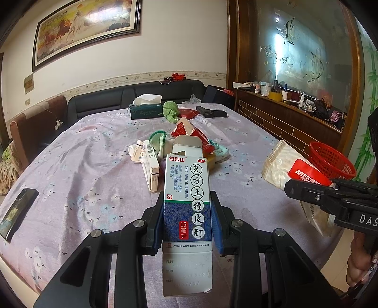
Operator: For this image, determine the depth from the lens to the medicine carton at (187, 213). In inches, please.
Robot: 3.7 in
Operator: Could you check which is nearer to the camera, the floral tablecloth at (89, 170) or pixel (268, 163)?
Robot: Pixel (268, 163)
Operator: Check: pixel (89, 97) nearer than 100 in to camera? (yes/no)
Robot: Yes
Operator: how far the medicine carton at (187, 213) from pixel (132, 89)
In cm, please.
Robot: 173.9 cm
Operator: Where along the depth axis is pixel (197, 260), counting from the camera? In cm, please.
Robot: 7.8 cm
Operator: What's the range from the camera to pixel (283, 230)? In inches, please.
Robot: 2.5 in
